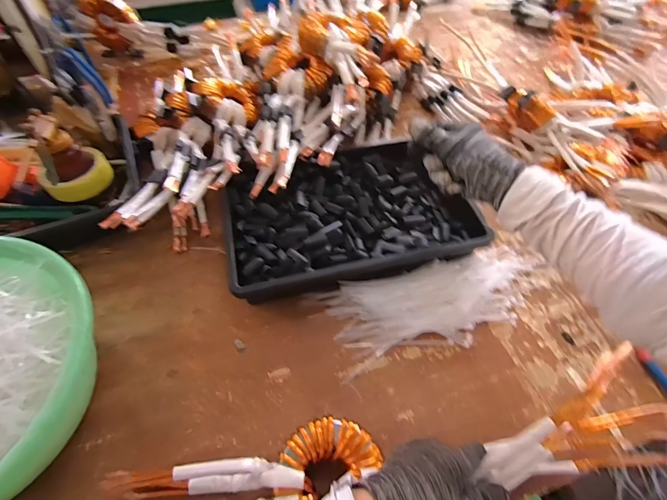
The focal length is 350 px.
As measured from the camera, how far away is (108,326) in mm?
471

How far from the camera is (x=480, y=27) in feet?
3.142

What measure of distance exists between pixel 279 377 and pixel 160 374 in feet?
0.477

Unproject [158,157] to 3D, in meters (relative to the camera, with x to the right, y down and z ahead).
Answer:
(-0.310, -0.164, 0.622)

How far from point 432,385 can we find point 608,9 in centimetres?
106.5

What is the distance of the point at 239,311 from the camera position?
489 mm

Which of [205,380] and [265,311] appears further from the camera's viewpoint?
[265,311]

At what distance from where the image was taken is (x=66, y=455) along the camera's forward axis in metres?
0.376

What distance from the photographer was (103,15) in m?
0.801

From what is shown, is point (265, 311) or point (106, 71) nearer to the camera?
point (265, 311)

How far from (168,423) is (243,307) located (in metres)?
0.161

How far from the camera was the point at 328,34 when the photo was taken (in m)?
0.575

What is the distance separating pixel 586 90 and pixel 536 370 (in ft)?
2.013

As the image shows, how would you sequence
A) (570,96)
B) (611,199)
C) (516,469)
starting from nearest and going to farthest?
1. (516,469)
2. (611,199)
3. (570,96)

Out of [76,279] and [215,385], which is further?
[215,385]

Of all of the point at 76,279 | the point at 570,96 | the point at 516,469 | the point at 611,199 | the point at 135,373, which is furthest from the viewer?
the point at 570,96

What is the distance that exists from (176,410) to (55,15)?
734 mm

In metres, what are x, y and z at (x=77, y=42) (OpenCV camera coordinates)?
(-0.513, -0.416, 0.702)

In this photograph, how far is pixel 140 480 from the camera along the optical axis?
0.362 metres

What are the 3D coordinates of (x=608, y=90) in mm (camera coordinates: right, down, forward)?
(567, -331, 723)

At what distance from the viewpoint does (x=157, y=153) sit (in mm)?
624

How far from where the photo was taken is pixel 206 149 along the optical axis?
1.932 ft

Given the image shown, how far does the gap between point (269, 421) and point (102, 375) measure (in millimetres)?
214
